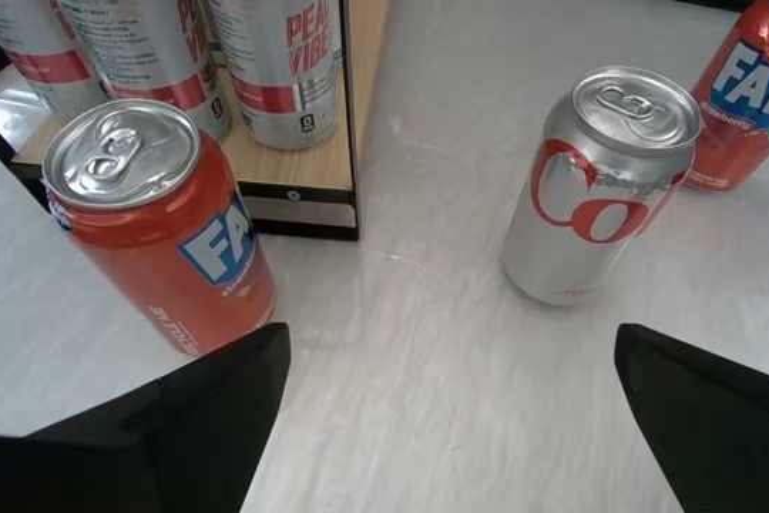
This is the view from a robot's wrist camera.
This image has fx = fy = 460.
Of the red can at (144, 200) and the silver can at (623, 126), which sits deeper in the scene? Answer: silver can
need width of the silver can at (623, 126)
In millimeters, please. Just the number. Answer: 61
Measure the silver can at (623, 126) for me, longest side. In millimeters, please. Just the number. Answer: 126
What's the spatial distance between the red can at (144, 200) and the silver can at (623, 126)? In millimeters, please. Just the number. Answer: 182
